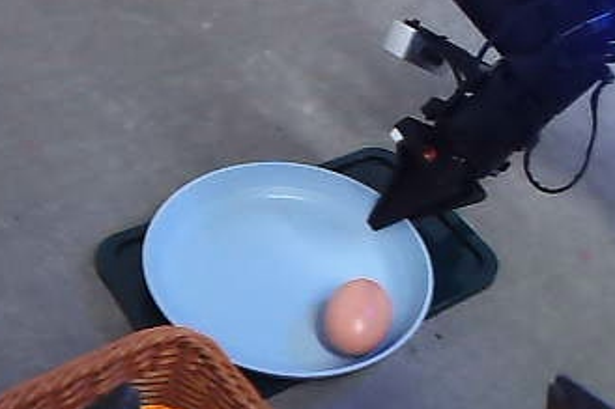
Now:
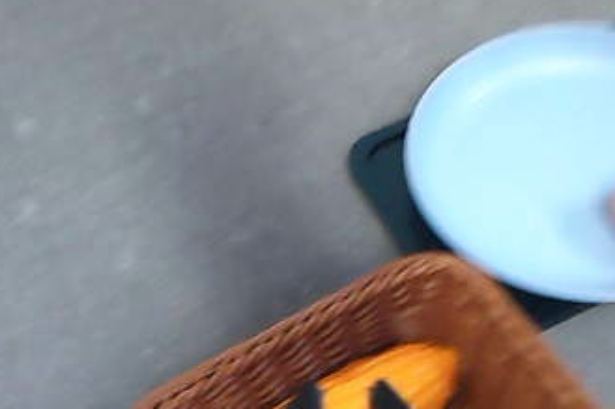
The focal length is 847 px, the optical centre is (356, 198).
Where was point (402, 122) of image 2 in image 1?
[143, 227]
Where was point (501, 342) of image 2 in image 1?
[227, 398]
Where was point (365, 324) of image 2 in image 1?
[106, 385]
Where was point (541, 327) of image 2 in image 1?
[260, 391]
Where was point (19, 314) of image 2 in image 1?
out of view
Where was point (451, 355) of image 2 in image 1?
out of view
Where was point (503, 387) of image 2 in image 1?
out of view
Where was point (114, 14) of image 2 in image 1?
out of view
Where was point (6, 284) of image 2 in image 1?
out of view
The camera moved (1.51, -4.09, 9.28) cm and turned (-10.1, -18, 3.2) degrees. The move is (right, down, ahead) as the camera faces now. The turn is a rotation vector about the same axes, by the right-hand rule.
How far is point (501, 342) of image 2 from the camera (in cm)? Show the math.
Match in image 1: (227, 398)
Lens distortion: small
Corrected for the turn = (227, 398) rotated by (10.1, 18, -3.2) degrees = (503, 244)
Shift in y = 244 - 342 = -98 px
Pixels from centre = 244 - 198 = 46 px
Depth = (focal length * move down - pixels from centre * move ahead) / shift = (847 * (-4.09) - 46 * 9.28) / (-98) = (-3464.23 - 426.88) / (-98) = -3891.11 / (-98) = 39.7 cm
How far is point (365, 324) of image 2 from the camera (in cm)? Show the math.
Match in image 1: (106, 385)
Lens distortion: small
Corrected for the turn = (106, 385) rotated by (10.1, 18, -3.2) degrees = (388, 233)
Shift in y = 233 - 324 = -91 px
Pixels from centre = 233 - 198 = 35 px
Depth = (focal length * move down - pixels from centre * move ahead) / shift = (847 * (-4.09) - 35 * 9.28) / (-91) = (-3464.23 - 324.8) / (-91) = -3789.03 / (-91) = 41.6 cm
